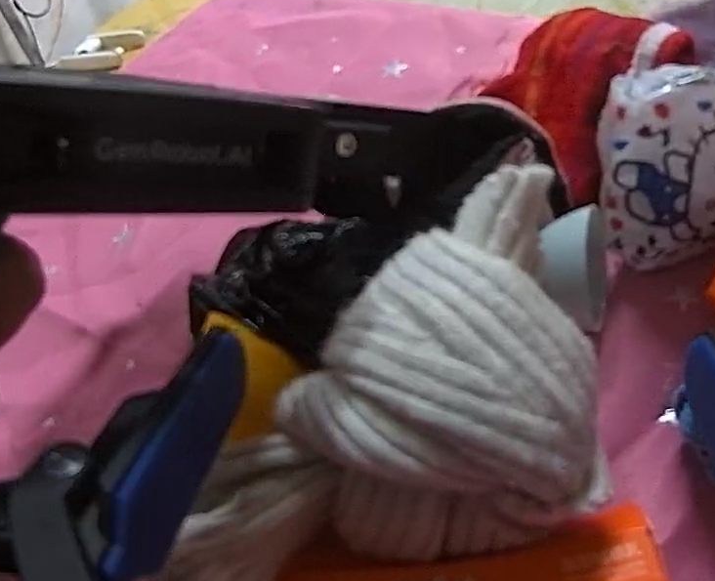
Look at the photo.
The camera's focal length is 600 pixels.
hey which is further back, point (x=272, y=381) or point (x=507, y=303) point (x=272, y=381)
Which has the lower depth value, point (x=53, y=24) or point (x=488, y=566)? point (x=488, y=566)
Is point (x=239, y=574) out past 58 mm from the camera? yes
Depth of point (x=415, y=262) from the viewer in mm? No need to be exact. 112
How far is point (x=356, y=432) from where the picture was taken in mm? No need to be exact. 105
